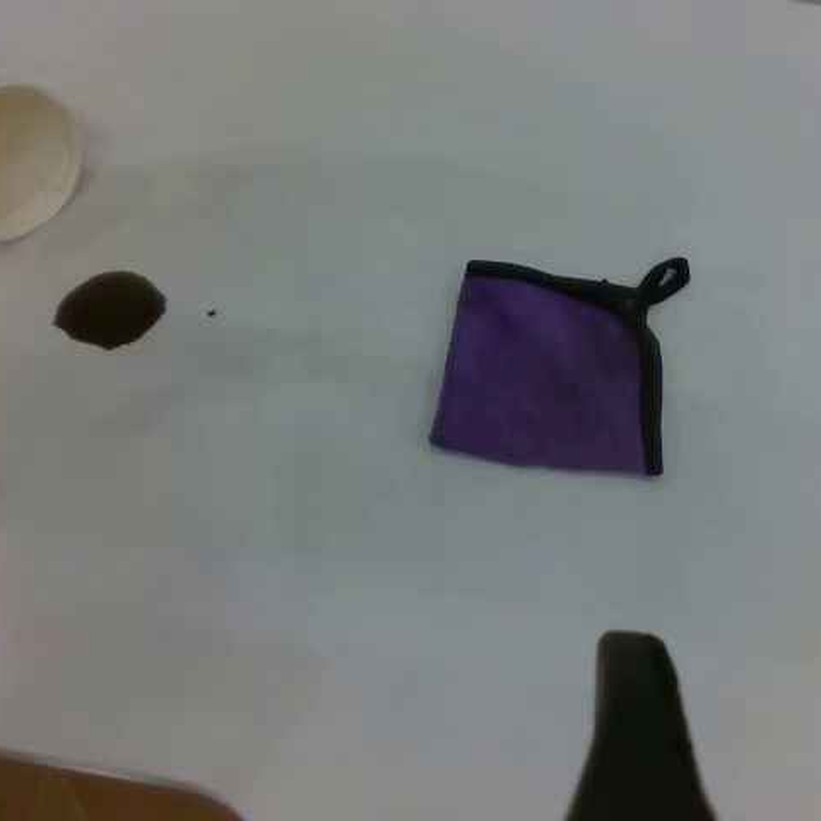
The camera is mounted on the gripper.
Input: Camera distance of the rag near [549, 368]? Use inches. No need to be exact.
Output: 22 in.
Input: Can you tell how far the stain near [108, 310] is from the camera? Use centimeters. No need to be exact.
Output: That's 57 cm.
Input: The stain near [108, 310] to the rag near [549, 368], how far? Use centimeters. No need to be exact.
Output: It comes to 24 cm.
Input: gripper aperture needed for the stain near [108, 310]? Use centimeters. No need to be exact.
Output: Approximately 5 cm.
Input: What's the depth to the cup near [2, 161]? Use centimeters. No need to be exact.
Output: About 59 cm.
